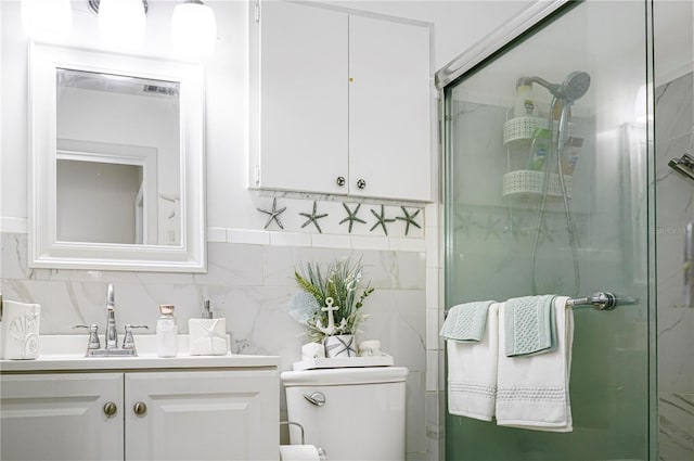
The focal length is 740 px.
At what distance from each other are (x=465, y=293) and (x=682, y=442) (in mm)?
768

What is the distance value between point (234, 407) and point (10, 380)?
0.53 metres

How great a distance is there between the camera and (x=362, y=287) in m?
2.50

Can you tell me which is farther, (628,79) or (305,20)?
(305,20)

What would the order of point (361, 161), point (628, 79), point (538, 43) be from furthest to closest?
point (361, 161) > point (538, 43) > point (628, 79)

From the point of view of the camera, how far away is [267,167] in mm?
2377

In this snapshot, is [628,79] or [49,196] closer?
[628,79]

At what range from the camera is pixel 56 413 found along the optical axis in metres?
1.72

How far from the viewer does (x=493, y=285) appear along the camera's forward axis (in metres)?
2.28

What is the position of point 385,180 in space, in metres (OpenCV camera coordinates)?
(0.13, -0.17, 2.54)

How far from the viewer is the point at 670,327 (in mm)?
2076

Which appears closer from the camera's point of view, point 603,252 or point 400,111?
point 603,252

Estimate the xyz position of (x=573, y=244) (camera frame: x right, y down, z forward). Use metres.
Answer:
(0.58, 0.04, 1.91)

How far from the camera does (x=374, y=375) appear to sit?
2.29m

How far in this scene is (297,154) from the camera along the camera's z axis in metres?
2.42

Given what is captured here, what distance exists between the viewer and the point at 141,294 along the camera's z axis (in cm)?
222

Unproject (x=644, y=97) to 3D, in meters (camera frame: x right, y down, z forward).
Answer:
(0.68, -0.31, 1.70)

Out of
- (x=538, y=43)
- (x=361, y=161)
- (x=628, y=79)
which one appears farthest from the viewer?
(x=361, y=161)

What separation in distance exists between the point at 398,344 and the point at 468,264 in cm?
37

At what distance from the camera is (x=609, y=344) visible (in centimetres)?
176

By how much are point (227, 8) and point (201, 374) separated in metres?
1.24

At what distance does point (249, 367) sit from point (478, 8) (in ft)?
5.56

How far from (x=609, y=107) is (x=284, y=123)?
1.05 metres
